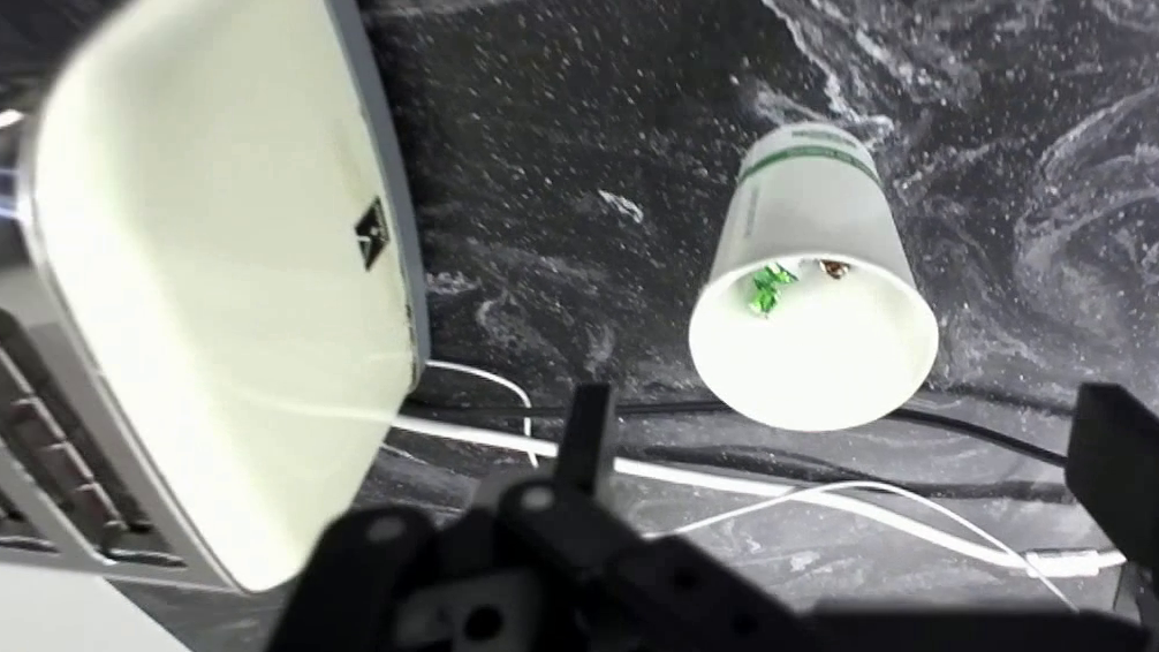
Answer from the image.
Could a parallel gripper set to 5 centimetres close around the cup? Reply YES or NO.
NO

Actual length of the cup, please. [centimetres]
Roughly 12.0 centimetres at its longest.

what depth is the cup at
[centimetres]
Estimated at 30.3 centimetres.

